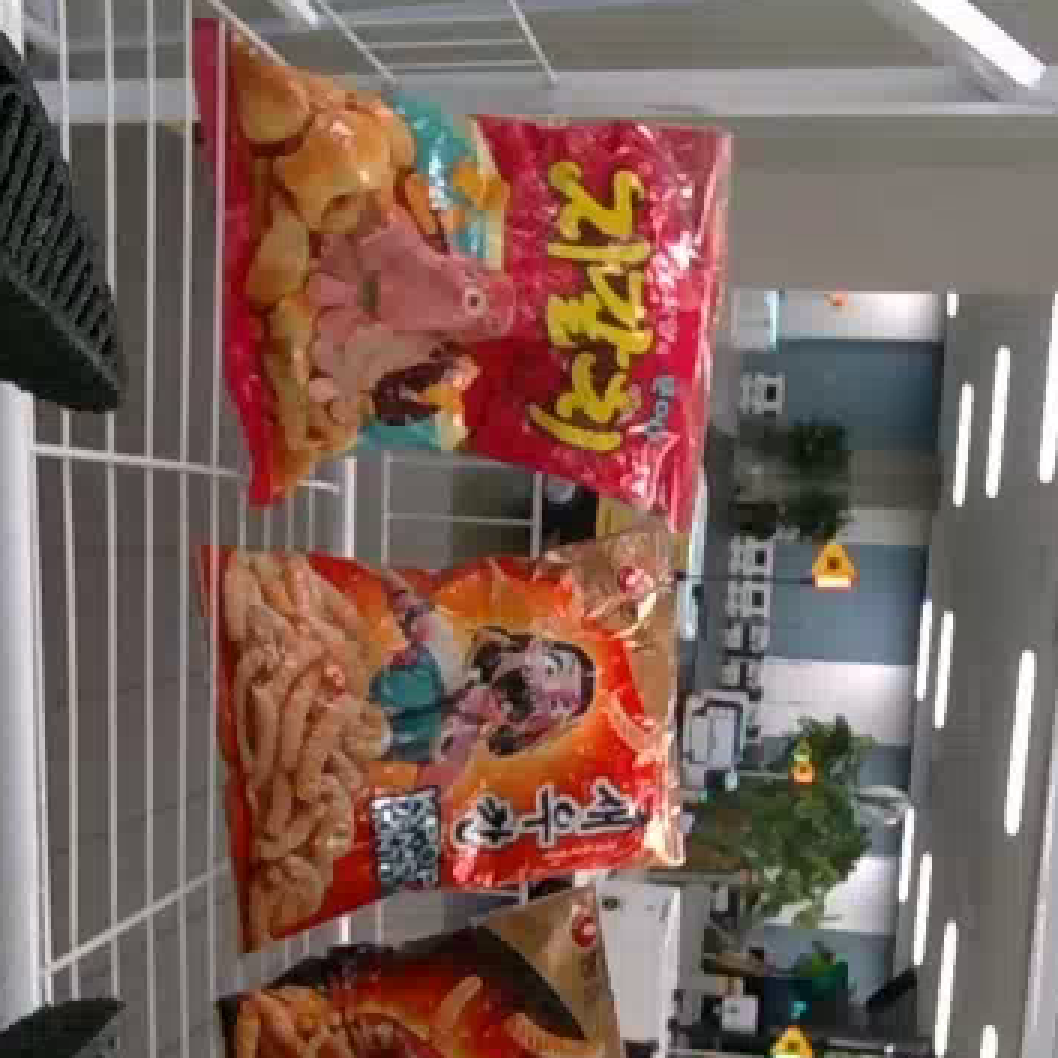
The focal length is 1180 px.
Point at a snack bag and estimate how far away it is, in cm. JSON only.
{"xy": [460, 726], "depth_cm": 49.4}
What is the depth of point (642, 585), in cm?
53.4
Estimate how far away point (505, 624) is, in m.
0.506
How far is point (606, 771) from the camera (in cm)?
53.4
